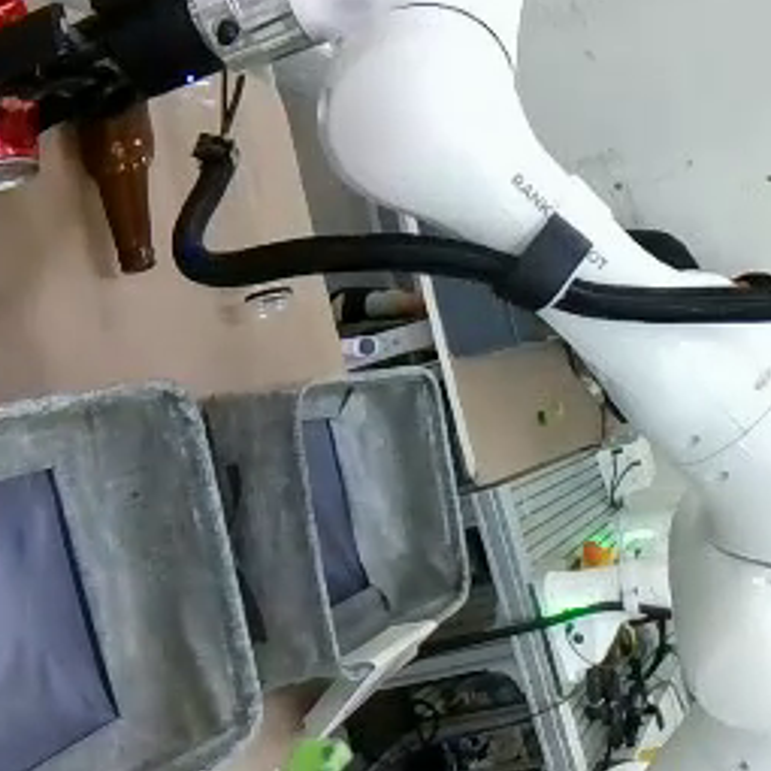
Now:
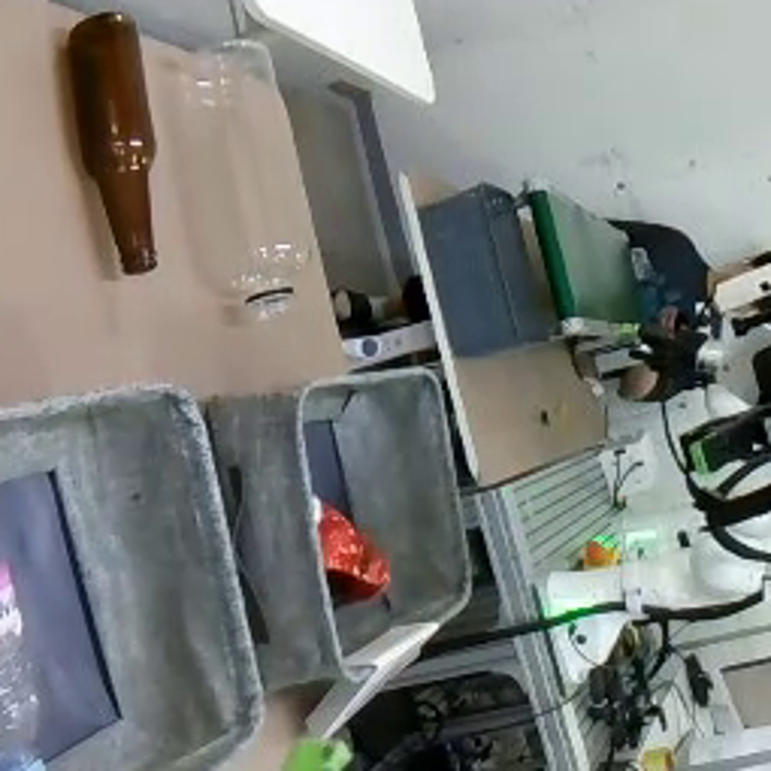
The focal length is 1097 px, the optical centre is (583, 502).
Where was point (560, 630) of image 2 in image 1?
[557, 629]
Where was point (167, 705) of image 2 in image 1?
[166, 704]
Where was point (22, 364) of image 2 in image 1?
[20, 362]
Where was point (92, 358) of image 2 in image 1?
[90, 356]
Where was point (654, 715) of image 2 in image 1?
[651, 714]
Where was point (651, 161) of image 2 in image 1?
[648, 161]
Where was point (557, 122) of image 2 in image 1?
[555, 122]
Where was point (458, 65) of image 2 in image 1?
hidden
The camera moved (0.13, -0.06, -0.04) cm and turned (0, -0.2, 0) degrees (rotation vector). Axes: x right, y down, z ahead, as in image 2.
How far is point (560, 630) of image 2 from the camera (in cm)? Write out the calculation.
Match in image 1: (557, 629)
Lens distortion: small
With the camera's turn undone = (557, 629) rotated by (0, 0.2, 0) degrees = (561, 629)
Parallax in x = 561 − 560 = 1 px, too small to triangulate
Estimated depth ≈ 208.9 cm
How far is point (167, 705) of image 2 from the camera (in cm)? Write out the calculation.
Match in image 1: (166, 704)
Lens distortion: too large to triangulate
Estimated depth ≈ 64.8 cm
